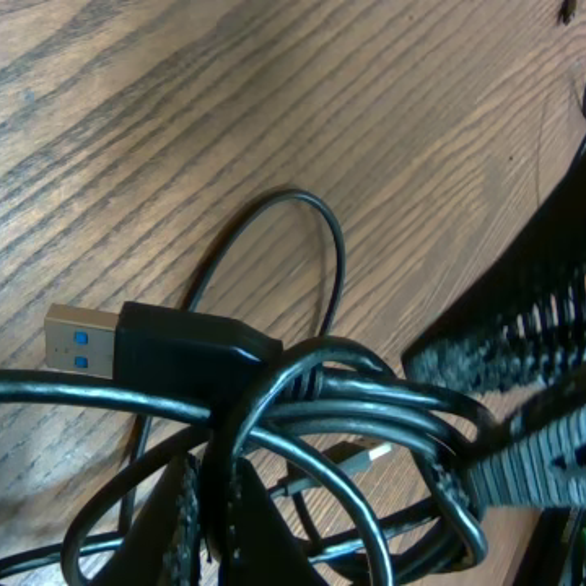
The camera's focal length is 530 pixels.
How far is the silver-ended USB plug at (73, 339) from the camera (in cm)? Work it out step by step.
Real size: about 1.3 cm
Edges: (45, 335), (113, 345)
Size in pixels = sqrt((113 - 45)^2 + (345 - 335)^2) = 69 px
Depth = focal length * real size / size in pixels = 530 * 1.3 / 69 = 10.0 cm
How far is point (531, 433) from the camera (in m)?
0.10
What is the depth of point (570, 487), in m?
0.10
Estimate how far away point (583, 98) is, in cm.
49.7
